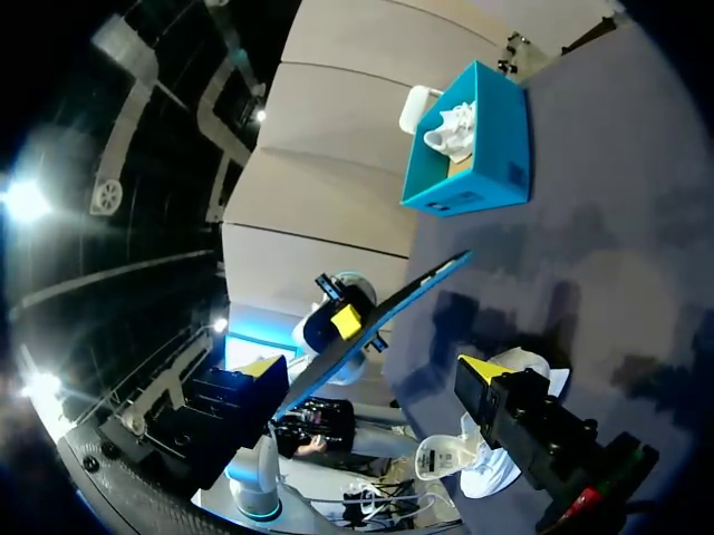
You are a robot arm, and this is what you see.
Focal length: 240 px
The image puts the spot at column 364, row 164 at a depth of 6 ft.
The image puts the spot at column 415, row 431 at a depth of 2 ft.
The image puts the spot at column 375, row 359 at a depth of 7 ft.
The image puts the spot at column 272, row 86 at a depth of 4 ft.
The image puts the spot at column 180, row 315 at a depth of 11 ft.
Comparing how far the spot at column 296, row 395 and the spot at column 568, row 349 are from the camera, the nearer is the spot at column 296, row 395.
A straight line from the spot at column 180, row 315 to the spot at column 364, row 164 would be 14 ft long.
